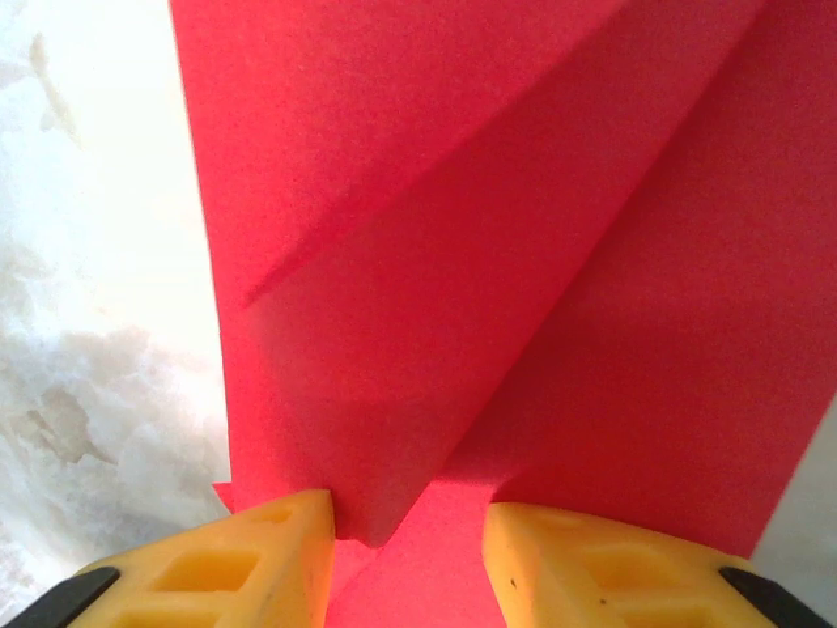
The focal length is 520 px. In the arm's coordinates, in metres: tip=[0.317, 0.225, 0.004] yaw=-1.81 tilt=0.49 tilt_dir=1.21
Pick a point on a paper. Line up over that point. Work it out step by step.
Paper: at (496, 263)
Going straight down, the gripper lands at: (422, 514)
Offset right in the image ≈ 0.012 m
Offset up in the image ≈ 0.049 m
Image right, in the arm's axes = (cos(yaw), sin(yaw)) = (cos(-1.81), sin(-1.81)) = (-0.237, -0.972)
Image up, in the arm's axes = (-sin(yaw), cos(yaw)) = (0.972, -0.237)
Move = offset right * image right + offset up * image up = 0.012 * (-0.237, -0.972) + 0.049 * (0.972, -0.237) = (0.045, -0.023) m
New position = tip + move = (0.317, 0.225) + (0.045, -0.023) = (0.362, 0.202) m
Length of the move = sqrt(0.045^2 + (-0.023)^2) = 0.051 m
Lined up before moving (within 0.02 m)? 0.051 >= 0.02, so no
